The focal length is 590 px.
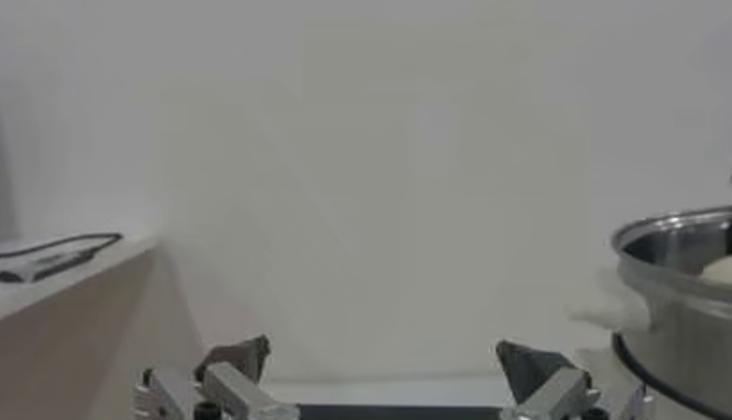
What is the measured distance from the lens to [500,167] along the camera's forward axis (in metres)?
0.675

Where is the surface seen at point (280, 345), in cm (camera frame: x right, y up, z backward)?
(-10.8, -17.0, -73.7)

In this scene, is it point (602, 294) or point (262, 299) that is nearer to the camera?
point (602, 294)

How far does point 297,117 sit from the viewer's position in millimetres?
693

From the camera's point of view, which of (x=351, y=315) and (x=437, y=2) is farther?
(x=351, y=315)

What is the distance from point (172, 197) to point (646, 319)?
1.845ft

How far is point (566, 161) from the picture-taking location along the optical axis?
66.5 cm

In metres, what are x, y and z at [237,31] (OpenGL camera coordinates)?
(-0.151, 0.209, -0.687)

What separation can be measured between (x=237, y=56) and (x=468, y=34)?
0.268 metres

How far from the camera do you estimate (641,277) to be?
0.341m

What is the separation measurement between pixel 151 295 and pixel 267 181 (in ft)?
0.707

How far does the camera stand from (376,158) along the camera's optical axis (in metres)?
0.689

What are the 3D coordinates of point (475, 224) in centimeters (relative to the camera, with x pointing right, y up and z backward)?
(12.7, -1.7, -68.7)

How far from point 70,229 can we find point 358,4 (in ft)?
1.498

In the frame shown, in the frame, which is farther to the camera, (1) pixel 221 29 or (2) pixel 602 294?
(1) pixel 221 29

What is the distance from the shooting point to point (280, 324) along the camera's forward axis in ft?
2.405

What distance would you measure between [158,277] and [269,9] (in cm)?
35.7

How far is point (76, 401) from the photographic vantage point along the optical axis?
78.5cm

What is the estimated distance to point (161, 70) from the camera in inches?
27.72

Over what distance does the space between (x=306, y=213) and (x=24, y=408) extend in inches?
19.10

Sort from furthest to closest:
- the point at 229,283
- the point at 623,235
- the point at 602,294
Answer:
the point at 229,283 → the point at 623,235 → the point at 602,294

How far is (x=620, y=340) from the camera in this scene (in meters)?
0.381

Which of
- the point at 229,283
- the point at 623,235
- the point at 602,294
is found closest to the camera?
the point at 602,294
